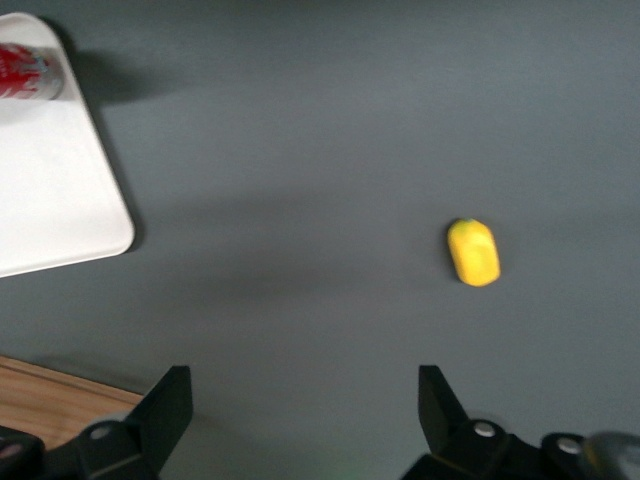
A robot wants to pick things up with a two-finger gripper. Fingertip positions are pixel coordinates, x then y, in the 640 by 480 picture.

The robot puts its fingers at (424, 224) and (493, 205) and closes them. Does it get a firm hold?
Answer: No

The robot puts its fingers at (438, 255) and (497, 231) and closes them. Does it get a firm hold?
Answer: Yes

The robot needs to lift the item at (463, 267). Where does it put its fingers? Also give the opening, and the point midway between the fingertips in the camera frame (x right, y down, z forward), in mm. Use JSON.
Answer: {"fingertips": [[442, 257], [496, 240]], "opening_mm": 64, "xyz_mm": [168, 10, 448]}

